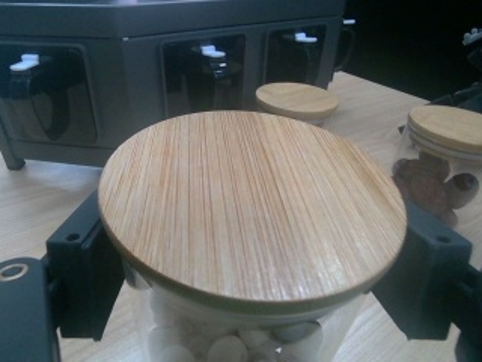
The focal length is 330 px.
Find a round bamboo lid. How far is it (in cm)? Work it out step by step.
Position in the image: (253, 211)
Opposite edges: (102, 179), (399, 245)
Size in pixels = √((399 - 102)² + (245 - 179)²) = 304 px
Real size ≈ 5.4 cm
Distance from the camera = focal length × real size / size in pixels = 330 × 5.4 / 304 = 5.9 cm
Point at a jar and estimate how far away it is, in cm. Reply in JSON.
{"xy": [455, 147], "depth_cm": 21.6}
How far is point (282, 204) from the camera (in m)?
0.059
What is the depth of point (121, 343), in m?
0.184
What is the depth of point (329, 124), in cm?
42.9
